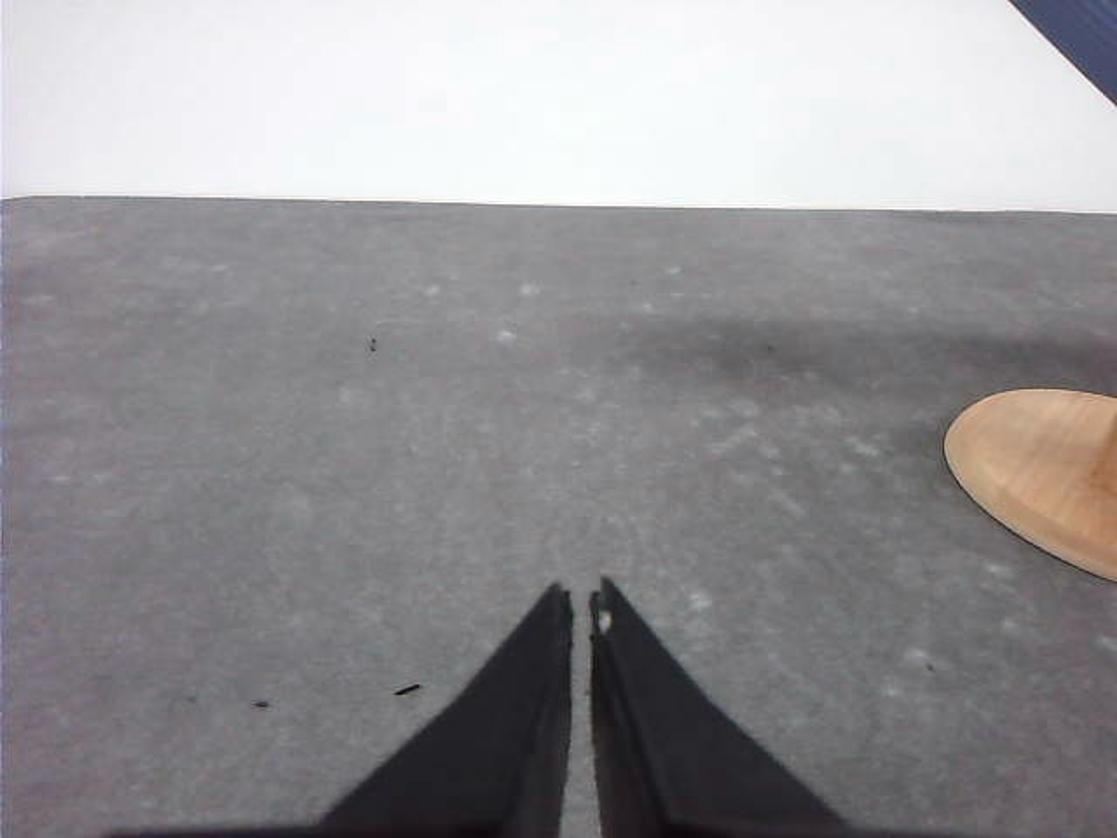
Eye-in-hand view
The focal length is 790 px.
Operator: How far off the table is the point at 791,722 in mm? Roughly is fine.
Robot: Approx. 0 millimeters.
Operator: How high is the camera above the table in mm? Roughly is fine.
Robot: Approx. 211 millimeters.
